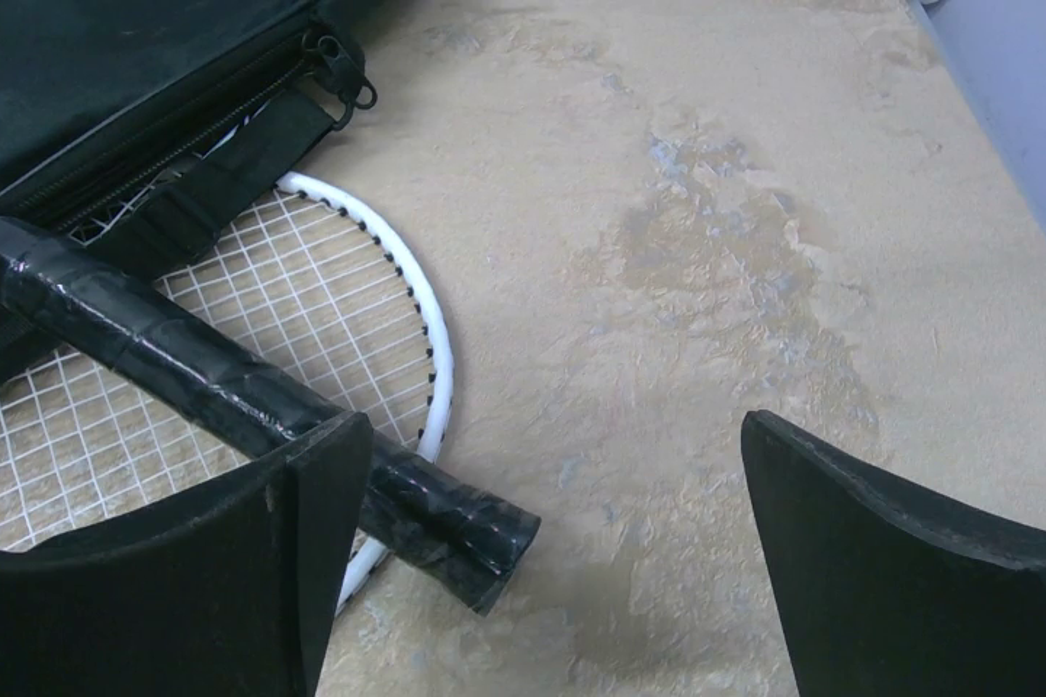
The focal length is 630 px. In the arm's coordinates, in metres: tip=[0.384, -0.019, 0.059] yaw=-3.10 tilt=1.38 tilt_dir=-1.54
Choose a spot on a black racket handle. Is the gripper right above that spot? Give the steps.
Black racket handle: pixel (153, 341)
Going straight down, the gripper lands at: (547, 489)
Gap right in the image ≈ -0.107 m
Gap up in the image ≈ 0.025 m
Image right, in the arm's axes = (cos(yaw), sin(yaw)) = (cos(-3.10), sin(-3.10)) = (-0.999, -0.042)
Image up, in the arm's axes = (-sin(yaw), cos(yaw)) = (0.042, -0.999)
Move = gap right × image right + gap up × image up = -0.107 × (-0.999, -0.042) + 0.025 × (0.042, -0.999) = (0.108, -0.020) m
Goal = tip + move = (0.384, -0.019) + (0.108, -0.020) = (0.492, -0.039) m
Distance to move = √(0.108² + (-0.020)²) = 0.110 m
Lined up (within 0.02 m)? 0.110 ≥ 0.02, so no
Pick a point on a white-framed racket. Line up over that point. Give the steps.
White-framed racket: pixel (439, 349)
Going straight down, the gripper lands at: (547, 489)
Gap right in the image ≈ -0.037 m
Gap up in the image ≈ 0.044 m
Image right, in the arm's axes = (cos(yaw), sin(yaw)) = (cos(-3.10), sin(-3.10)) = (-0.999, -0.042)
Image up, in the arm's axes = (-sin(yaw), cos(yaw)) = (0.042, -0.999)
Move = gap right × image right + gap up × image up = -0.037 × (-0.999, -0.042) + 0.044 × (0.042, -0.999) = (0.039, -0.042) m
Goal = tip + move = (0.384, -0.019) + (0.039, -0.042) = (0.423, -0.061) m
Distance to move = √(0.039² + (-0.042)²) = 0.057 m
Already lined up (within 0.02 m)? 0.057 ≥ 0.02, so no
